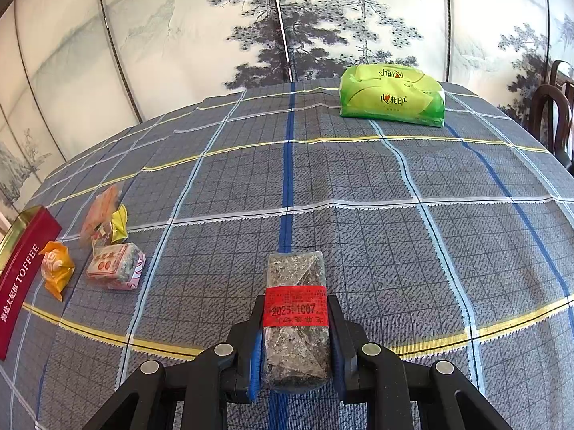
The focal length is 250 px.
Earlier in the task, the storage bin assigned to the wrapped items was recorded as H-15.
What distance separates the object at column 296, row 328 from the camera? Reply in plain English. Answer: Relative to the camera, the object at column 296, row 328 sits at a depth of 9 cm.
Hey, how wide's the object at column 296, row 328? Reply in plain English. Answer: To grasp the object at column 296, row 328, the gripper must open about 3 cm.
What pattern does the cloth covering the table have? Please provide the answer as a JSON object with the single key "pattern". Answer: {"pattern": "plaid"}
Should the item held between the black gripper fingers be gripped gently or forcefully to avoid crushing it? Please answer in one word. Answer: Gently
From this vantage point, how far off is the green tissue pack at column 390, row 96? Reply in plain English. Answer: The camera depth at the green tissue pack at column 390, row 96 is 24 cm.
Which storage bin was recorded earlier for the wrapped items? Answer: Bin H-15
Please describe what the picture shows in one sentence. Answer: A black two-fingered gripper is positioned around a clear-wrapped item with a red label above a table covered in plaid cloth, with several small wrapped items and a red box to the left and a green pack towards the back.
